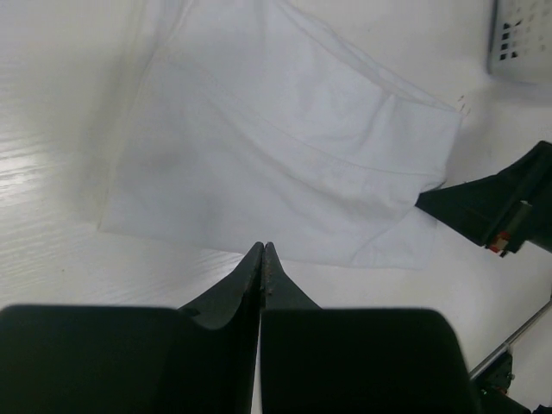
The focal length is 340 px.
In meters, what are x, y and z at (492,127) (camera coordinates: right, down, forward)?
(0.273, -0.104, 0.422)

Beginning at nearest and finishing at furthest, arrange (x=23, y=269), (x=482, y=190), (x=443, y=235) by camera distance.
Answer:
(x=23, y=269) → (x=482, y=190) → (x=443, y=235)

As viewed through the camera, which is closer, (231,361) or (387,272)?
(231,361)

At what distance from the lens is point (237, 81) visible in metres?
0.237

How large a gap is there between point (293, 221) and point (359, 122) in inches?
4.24

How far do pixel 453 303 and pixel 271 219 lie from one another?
0.321m

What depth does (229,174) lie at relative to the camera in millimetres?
247

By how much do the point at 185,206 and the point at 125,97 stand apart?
7.7 centimetres

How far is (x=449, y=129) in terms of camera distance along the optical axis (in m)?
0.371

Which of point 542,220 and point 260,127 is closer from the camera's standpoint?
point 260,127

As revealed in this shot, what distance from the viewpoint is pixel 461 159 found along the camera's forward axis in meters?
0.399

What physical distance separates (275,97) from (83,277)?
18.0cm

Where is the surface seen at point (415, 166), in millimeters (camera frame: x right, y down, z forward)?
(139, -43, 336)

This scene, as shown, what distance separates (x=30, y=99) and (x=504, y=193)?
0.355 m

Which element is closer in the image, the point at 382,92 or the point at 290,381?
the point at 290,381

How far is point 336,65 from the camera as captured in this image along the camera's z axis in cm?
27.9

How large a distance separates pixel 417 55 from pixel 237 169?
220mm

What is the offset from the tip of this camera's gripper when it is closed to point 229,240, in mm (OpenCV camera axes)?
(-29, 6, 107)

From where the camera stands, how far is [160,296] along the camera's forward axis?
0.775ft

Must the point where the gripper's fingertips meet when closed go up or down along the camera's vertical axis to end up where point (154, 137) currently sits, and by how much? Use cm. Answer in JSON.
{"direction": "up", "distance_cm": 6.3}

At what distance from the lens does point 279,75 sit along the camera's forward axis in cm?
25.3

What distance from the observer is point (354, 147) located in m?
0.304

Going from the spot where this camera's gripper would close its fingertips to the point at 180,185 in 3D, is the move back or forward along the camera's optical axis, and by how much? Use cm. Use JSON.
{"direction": "forward", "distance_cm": 8.0}

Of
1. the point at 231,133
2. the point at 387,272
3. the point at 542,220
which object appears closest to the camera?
the point at 231,133

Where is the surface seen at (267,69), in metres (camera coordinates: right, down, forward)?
(-0.006, -0.103, 0.247)

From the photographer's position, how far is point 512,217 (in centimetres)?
28.7

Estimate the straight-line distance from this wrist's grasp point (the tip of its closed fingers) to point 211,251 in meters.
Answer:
0.110
